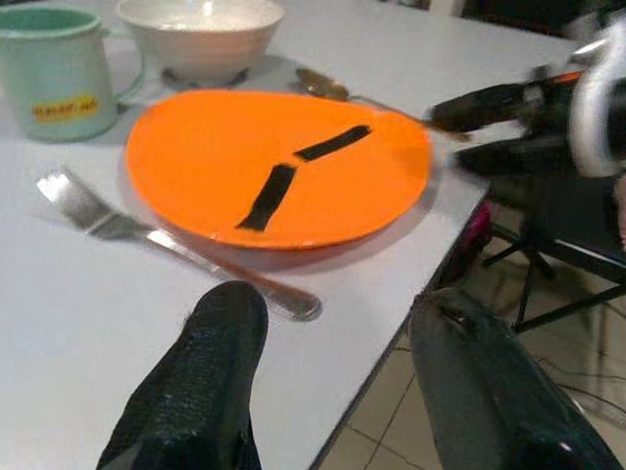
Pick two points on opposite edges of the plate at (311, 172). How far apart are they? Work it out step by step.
True span ≈ 20.7 cm
Opposite edges: (128, 162), (428, 179)
Span in pixels = √((428 - 128)² + (179 - 162)²) = 300 px
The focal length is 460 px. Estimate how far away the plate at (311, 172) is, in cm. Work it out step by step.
Depth = focal length × true span / span in pixels = 460 × 20.7 / 300 = 31.7 cm
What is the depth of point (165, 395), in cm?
6.3
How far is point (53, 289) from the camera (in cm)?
23.8
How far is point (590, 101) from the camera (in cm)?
25.2
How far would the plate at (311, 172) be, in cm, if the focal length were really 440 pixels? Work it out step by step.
Depth = focal length × true span / span in pixels = 440 × 20.7 / 300 = 30.4 cm
